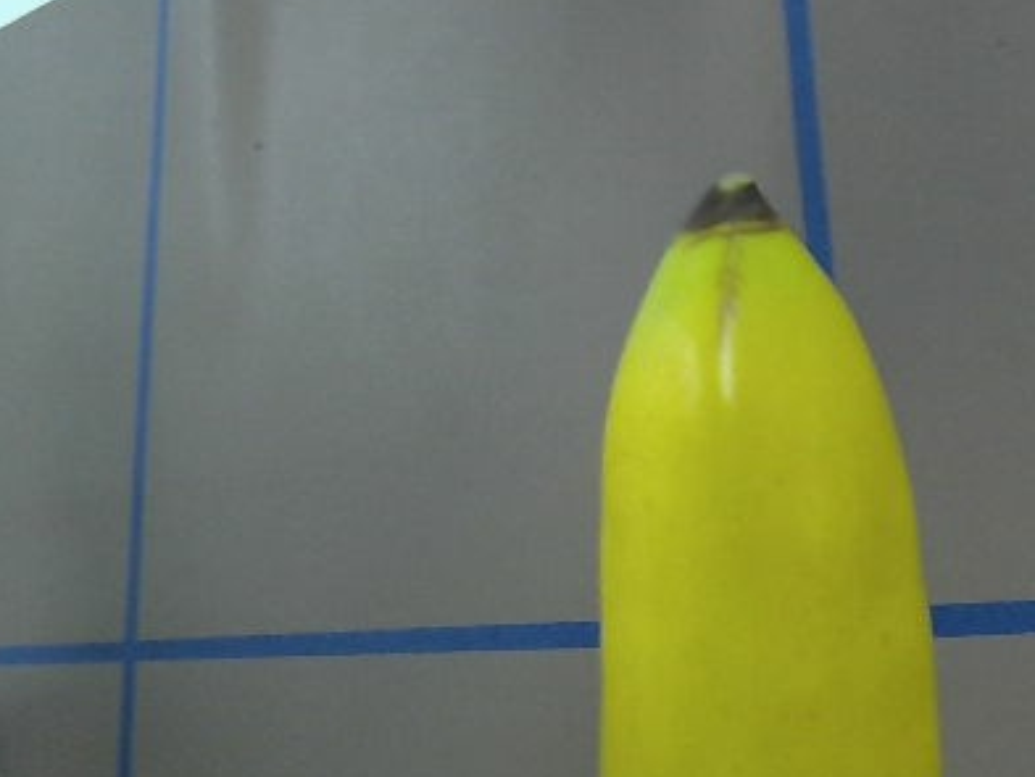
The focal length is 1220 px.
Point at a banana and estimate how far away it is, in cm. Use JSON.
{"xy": [765, 636], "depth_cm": 13.3}
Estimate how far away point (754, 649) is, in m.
0.13
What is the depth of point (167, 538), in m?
0.61
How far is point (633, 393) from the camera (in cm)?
15.0
